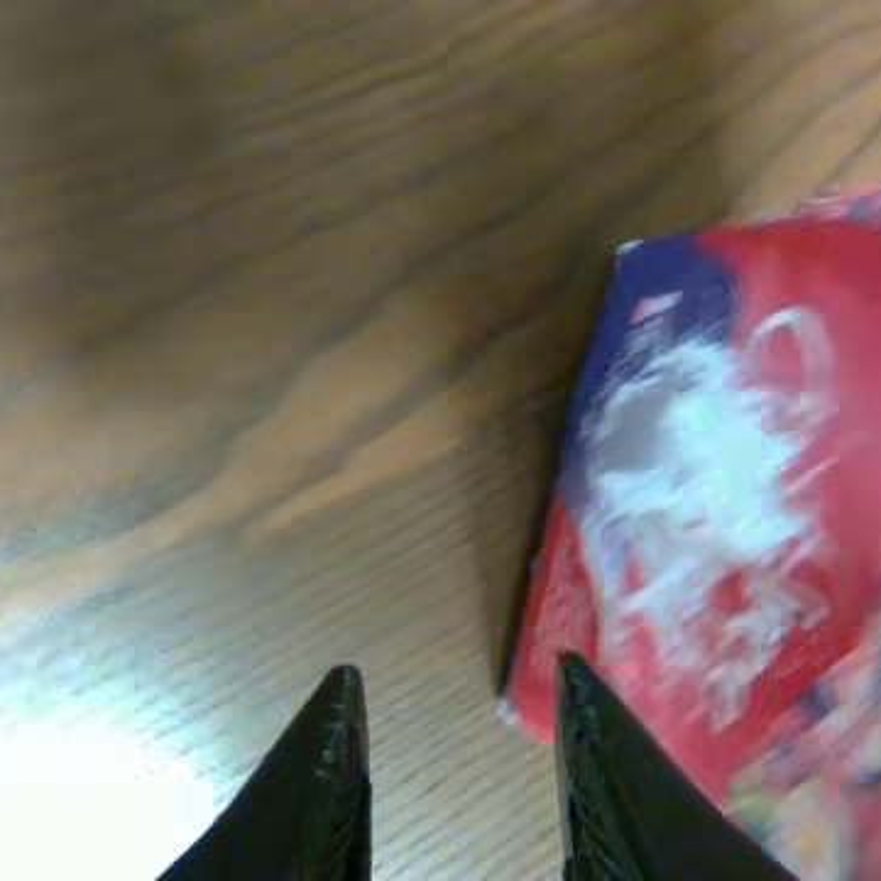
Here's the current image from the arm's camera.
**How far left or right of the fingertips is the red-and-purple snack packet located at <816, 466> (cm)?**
6.5 cm right, approximately.

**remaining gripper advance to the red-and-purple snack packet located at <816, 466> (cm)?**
I'd say 5.2 cm.

